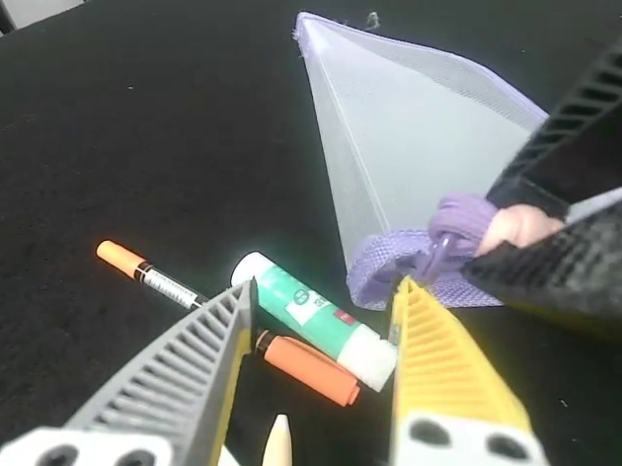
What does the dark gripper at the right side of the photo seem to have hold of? The mesh pouch's purple cord and pinkish toggle
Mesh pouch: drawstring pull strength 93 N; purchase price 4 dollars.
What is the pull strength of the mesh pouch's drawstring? The drawstring's pull strength is 93 N.
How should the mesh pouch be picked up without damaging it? Grip it gently by its thicker purple edging so the thin mesh doesn't snag or tear.
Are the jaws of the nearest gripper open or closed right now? The gripper is open, with a clear gap between its two jaws.
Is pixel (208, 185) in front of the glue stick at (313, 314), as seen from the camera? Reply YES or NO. NO
